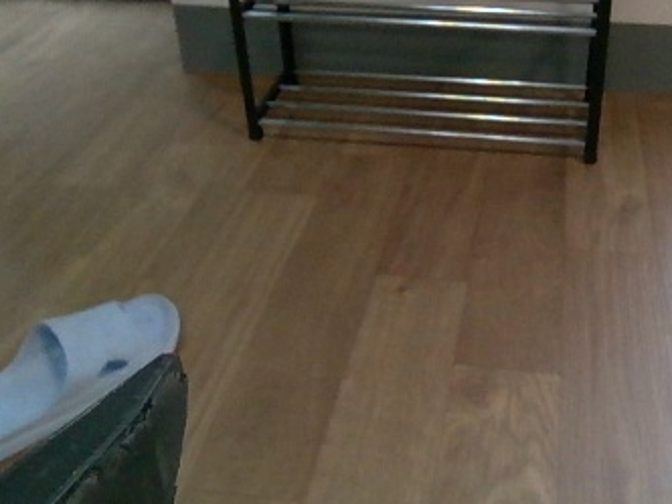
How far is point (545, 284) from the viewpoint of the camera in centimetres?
92.3

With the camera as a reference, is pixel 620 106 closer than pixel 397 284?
No

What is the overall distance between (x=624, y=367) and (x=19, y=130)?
1.006m

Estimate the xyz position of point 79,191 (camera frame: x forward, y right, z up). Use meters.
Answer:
(1.175, -0.349, 0.086)

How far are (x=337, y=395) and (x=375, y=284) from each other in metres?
0.178

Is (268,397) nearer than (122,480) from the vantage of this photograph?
No

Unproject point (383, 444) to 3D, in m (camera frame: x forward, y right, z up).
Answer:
(0.760, 0.046, -0.178)

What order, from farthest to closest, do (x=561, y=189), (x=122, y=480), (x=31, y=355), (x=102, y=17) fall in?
(x=102, y=17)
(x=561, y=189)
(x=31, y=355)
(x=122, y=480)

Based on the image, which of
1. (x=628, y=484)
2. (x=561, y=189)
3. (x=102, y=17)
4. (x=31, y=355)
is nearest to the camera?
(x=628, y=484)

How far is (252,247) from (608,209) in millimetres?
466

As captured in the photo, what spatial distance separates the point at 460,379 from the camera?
81.5 centimetres

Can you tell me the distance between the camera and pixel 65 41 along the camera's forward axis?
5.458 feet

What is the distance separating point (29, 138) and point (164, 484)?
4.332 feet

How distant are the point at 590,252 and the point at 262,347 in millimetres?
409

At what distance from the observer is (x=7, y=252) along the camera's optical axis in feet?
3.495

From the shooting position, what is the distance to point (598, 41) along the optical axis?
1096 mm

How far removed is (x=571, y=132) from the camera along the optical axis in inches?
47.63

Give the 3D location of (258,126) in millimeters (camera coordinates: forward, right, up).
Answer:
(1263, -116, 194)

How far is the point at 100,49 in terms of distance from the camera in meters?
1.614

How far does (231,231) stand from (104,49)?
0.728 metres

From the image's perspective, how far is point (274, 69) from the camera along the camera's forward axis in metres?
1.439

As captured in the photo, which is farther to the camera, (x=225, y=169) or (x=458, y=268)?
(x=225, y=169)

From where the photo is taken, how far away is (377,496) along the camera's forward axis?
2.341ft
